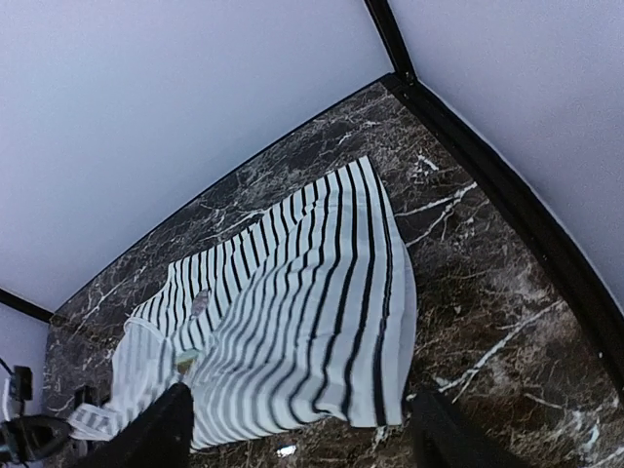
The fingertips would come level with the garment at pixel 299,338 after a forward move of twenty-two centimetres.
